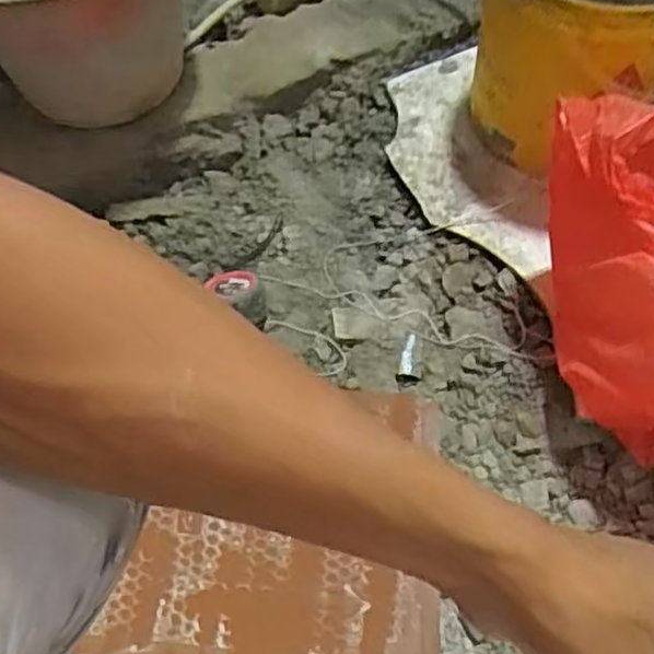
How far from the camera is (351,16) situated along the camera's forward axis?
853 millimetres

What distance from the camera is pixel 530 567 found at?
0.258 meters

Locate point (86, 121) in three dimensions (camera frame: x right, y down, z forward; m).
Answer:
(-0.233, -0.193, 0.758)

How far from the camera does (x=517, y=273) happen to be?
2.339 feet

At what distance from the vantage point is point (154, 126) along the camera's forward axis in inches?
30.01

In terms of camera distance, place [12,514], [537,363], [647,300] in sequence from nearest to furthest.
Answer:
[12,514], [647,300], [537,363]

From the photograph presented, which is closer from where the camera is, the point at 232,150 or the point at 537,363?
the point at 537,363

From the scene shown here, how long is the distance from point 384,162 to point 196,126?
19.0 cm

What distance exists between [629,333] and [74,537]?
414 millimetres

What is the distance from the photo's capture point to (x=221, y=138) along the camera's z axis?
802mm

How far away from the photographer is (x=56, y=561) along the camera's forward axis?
26.4cm

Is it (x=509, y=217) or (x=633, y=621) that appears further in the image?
(x=509, y=217)

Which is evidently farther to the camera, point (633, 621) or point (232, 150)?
point (232, 150)

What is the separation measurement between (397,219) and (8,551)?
57.1 cm

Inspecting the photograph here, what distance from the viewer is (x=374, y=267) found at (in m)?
0.747

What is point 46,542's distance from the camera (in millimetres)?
262

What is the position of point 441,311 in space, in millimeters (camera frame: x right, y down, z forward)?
(104, -11, 720)

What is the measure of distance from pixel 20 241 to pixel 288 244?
0.560m

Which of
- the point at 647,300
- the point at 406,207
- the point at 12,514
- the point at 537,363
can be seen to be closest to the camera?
the point at 12,514

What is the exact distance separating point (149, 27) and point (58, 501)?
1.696 feet

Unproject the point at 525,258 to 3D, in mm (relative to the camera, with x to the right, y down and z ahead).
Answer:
(177, -57, 714)

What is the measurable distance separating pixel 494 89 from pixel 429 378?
26.5 centimetres

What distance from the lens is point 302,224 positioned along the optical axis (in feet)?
2.570
